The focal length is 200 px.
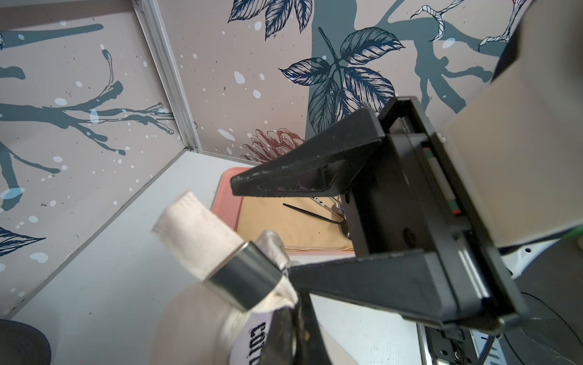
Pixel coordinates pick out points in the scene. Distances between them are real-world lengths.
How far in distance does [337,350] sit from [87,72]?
738 millimetres

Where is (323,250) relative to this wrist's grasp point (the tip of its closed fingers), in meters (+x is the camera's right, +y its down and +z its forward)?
(0.075, 0.103, 0.370)

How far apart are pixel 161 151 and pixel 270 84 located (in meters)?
0.421

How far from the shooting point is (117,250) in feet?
1.496

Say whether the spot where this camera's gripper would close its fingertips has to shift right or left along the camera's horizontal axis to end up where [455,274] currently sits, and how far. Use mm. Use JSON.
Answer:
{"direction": "right", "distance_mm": 58}

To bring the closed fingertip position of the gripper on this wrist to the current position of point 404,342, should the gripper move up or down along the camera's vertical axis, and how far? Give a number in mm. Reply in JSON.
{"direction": "down", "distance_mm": 216}

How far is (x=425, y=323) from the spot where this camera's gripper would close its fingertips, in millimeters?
57

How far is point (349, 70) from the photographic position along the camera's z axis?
1.618 feet

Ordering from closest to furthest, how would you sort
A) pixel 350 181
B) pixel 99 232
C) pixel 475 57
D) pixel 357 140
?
pixel 357 140 < pixel 350 181 < pixel 475 57 < pixel 99 232

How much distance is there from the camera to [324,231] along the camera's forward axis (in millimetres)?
499

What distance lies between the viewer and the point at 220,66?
22.47 inches

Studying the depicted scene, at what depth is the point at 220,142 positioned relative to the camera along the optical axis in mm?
748

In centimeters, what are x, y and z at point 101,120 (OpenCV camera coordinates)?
(-46.7, -13.4, 50.6)

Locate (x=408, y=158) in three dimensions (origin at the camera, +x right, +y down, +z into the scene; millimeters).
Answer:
(52, -8, 90)

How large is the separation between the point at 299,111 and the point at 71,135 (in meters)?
0.538

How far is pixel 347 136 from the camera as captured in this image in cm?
10.0

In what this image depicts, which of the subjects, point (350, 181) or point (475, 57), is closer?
point (350, 181)

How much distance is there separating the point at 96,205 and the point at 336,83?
2.203 feet

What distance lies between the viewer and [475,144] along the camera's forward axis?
0.264 ft

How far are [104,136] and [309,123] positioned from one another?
0.538 m

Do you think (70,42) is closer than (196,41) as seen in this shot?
Yes

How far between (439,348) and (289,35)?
646 millimetres

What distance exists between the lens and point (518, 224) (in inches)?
2.76

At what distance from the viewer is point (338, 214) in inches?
20.79

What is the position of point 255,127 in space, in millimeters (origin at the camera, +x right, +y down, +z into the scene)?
(-112, -154, 668)

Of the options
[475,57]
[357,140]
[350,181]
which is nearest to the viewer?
[357,140]
